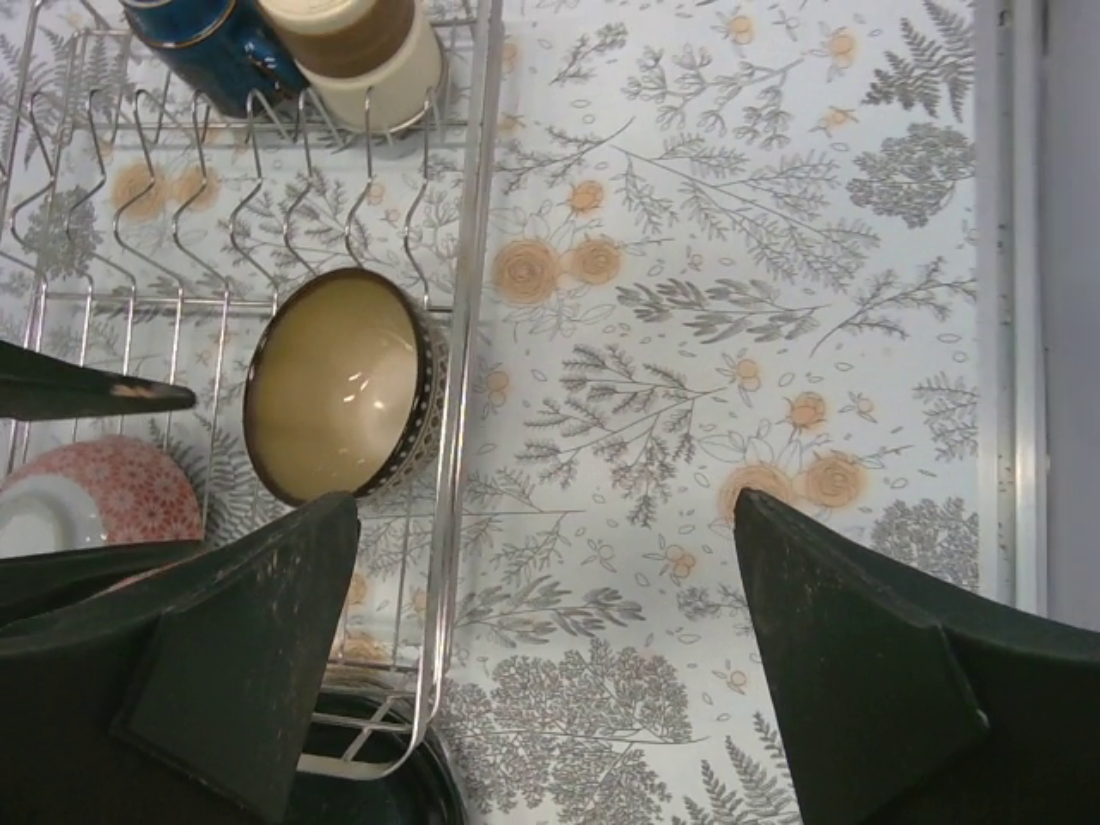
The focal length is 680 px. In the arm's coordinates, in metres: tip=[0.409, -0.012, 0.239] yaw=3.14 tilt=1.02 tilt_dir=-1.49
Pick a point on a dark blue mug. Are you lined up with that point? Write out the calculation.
Dark blue mug: pixel (198, 42)
Where the gripper would land if it went straight down: (606, 512)
Gap right in the image ~ -0.196 m
Gap up in the image ~ 0.234 m
Image right, in the arm's axes = (cos(yaw), sin(yaw)) = (cos(3.14), sin(3.14)) = (-1.000, 0.002)
Image up, in the arm's axes = (-sin(yaw), cos(yaw)) = (-0.002, -1.000)
Move = gap right * image right + gap up * image up = -0.196 * (-1.000, 0.002) + 0.234 * (-0.002, -1.000) = (0.196, -0.234) m
Goal = tip + move = (0.409, -0.012) + (0.196, -0.234) = (0.605, -0.246) m
Distance to move = sqrt(0.196**2 + (-0.234)**2) = 0.305 m
Lined up (within 0.02 m)? 0.305 >= 0.02, so no
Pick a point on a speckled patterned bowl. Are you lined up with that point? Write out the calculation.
Speckled patterned bowl: pixel (103, 490)
Where the gripper would land if it went straight down: (606, 512)
Gap right in the image ~ -0.251 m
Gap up in the image ~ 0.011 m
Image right, in the arm's axes = (cos(yaw), sin(yaw)) = (cos(3.14), sin(3.14)) = (-1.000, 0.002)
Image up, in the arm's axes = (-sin(yaw), cos(yaw)) = (-0.002, -1.000)
Move = gap right * image right + gap up * image up = -0.251 * (-1.000, 0.002) + 0.011 * (-0.002, -1.000) = (0.251, -0.012) m
Goal = tip + move = (0.409, -0.012) + (0.251, -0.012) = (0.660, -0.024) m
Distance to move = sqrt(0.251**2 + (-0.012)**2) = 0.251 m
Lined up (within 0.02 m)? 0.251 >= 0.02, so no
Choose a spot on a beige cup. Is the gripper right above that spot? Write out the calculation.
Beige cup: pixel (353, 42)
Where the gripper would land if it went straight down: (606, 512)
Gap right in the image ~ -0.111 m
Gap up in the image ~ 0.221 m
Image right, in the arm's axes = (cos(yaw), sin(yaw)) = (cos(3.14), sin(3.14)) = (-1.000, 0.002)
Image up, in the arm's axes = (-sin(yaw), cos(yaw)) = (-0.002, -1.000)
Move = gap right * image right + gap up * image up = -0.111 * (-1.000, 0.002) + 0.221 * (-0.002, -1.000) = (0.111, -0.221) m
Goal = tip + move = (0.409, -0.012) + (0.111, -0.221) = (0.520, -0.233) m
Distance to move = sqrt(0.111**2 + (-0.221)**2) = 0.247 m
Lined up (within 0.02 m)? 0.247 >= 0.02, so no
